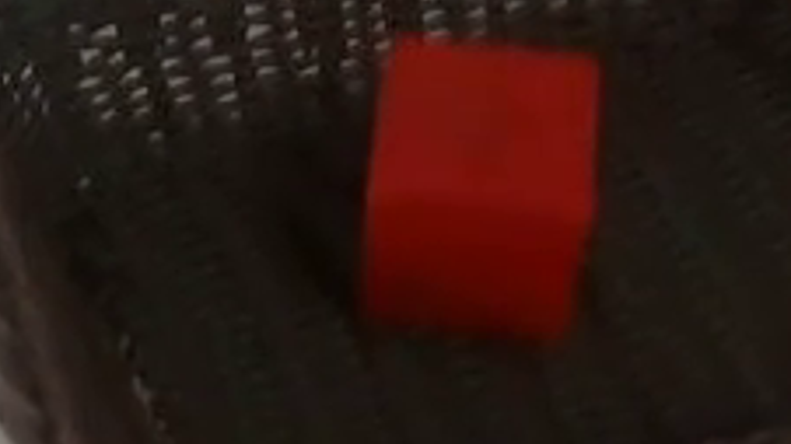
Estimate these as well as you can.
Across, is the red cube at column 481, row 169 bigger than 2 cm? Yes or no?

yes

